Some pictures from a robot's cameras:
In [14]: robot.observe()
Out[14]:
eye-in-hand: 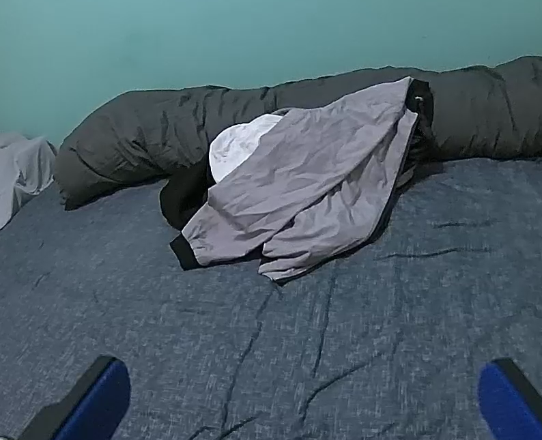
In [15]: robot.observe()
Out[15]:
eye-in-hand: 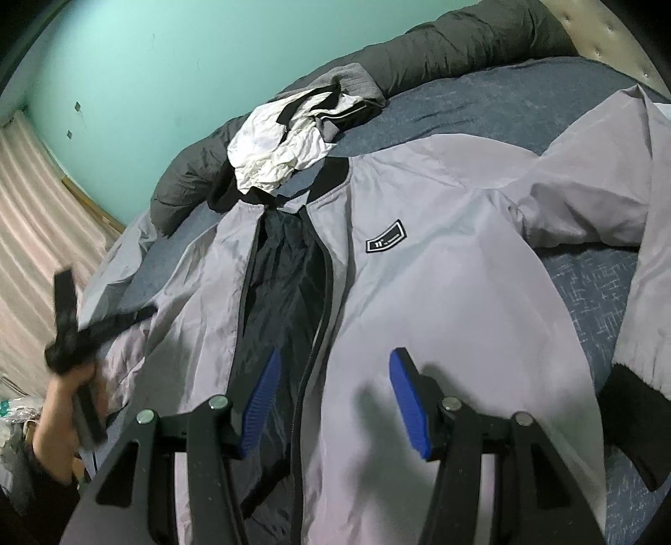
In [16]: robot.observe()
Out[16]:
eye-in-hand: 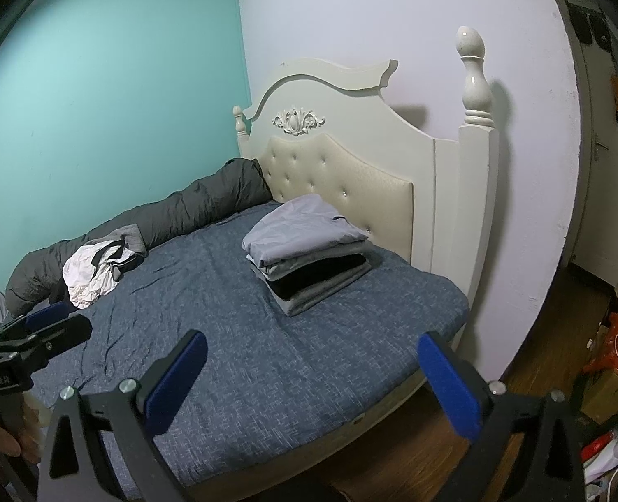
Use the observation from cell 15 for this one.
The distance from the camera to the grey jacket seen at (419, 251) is 6.8 inches.
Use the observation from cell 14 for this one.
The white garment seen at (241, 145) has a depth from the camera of 37.5 inches.
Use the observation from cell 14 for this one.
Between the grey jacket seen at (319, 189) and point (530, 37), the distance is 35.2 inches.
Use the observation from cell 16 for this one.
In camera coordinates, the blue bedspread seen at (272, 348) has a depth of 19.0 inches.
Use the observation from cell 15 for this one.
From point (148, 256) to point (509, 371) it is 53.3 inches.
